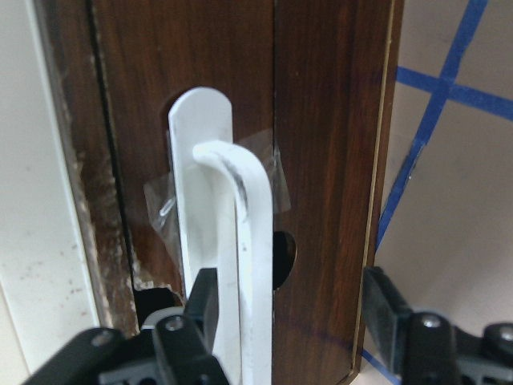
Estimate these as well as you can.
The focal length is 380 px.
Gripper-view vertical move to the drawer near (321, 121): up
lateral move to align with the drawer near (321, 121): 2 centimeters to the right
axial distance tip to the drawer near (321, 121): 6 centimeters
